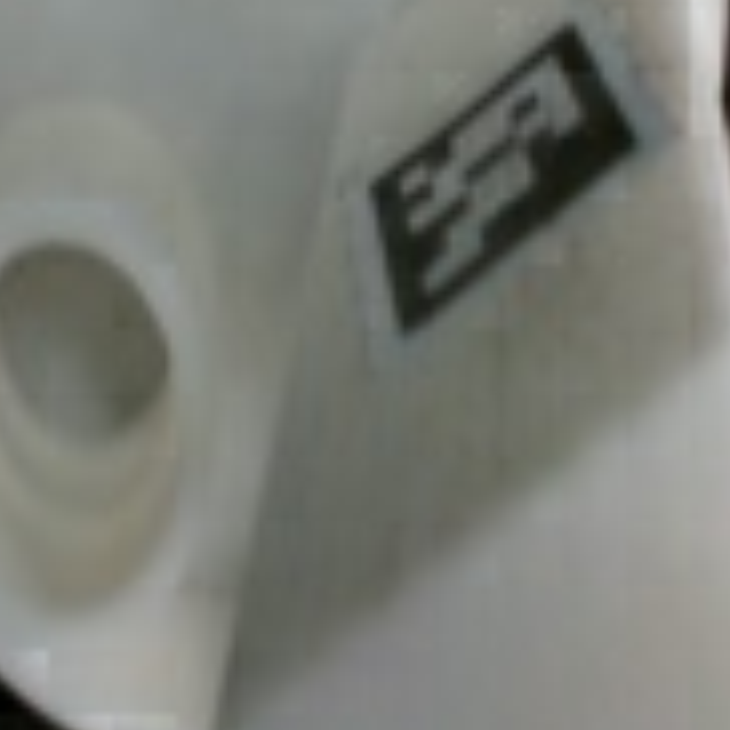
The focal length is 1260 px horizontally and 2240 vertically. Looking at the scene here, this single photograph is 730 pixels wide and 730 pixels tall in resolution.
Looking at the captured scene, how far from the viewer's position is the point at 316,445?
0.309ft

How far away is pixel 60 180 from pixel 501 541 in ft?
0.268

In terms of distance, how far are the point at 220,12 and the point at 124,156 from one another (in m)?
0.015

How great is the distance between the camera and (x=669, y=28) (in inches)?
4.10

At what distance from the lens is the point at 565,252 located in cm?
9.2

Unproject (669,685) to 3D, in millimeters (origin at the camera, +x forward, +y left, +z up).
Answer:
(80, -19, -11)

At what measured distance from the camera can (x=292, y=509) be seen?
90mm

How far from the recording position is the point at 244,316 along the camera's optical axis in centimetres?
16.3

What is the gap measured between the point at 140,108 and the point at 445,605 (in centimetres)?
9.0

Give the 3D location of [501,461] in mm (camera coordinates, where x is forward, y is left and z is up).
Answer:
(80, -9, -3)

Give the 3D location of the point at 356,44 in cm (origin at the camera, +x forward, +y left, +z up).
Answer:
(15.8, 0.1, 2.3)

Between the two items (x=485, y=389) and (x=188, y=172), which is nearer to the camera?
(x=485, y=389)

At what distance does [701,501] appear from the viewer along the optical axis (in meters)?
0.077

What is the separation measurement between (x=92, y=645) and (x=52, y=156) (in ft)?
0.105

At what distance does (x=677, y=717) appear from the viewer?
3.16 inches

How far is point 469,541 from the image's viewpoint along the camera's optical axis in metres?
0.078

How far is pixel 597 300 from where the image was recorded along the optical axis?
0.282 feet

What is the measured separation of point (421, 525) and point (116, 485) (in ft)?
0.297

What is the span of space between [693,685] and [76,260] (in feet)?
0.336
